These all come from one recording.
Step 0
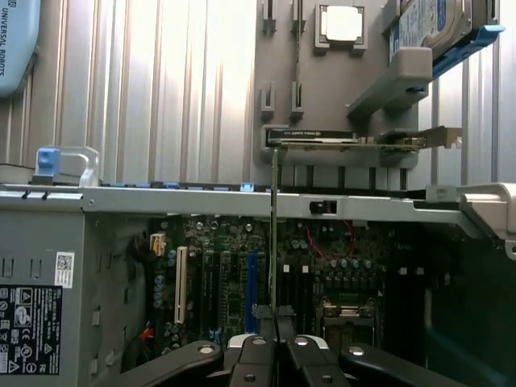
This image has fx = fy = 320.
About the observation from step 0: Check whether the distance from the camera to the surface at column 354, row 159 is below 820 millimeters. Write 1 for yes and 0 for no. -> 1
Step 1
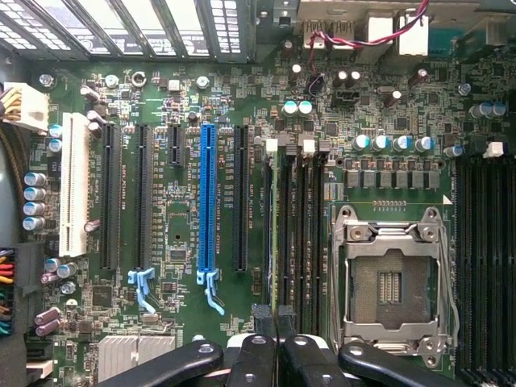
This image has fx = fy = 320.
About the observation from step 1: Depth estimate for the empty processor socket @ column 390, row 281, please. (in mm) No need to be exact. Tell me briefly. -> 202 millimeters from the camera.
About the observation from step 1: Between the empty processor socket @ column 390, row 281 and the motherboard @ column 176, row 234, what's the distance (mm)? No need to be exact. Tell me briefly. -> Somewhere around 140 millimeters.
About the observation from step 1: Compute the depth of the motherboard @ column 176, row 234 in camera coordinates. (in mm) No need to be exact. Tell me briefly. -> About 204 millimeters from the camera.
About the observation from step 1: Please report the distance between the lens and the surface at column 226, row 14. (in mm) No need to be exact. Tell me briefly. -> Maybe 153 millimeters.
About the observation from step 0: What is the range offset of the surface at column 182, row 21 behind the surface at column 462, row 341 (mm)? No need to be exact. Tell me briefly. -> About 91 millimeters.
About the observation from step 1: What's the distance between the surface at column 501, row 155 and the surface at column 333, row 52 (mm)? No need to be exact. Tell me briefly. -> Approximately 121 millimeters.
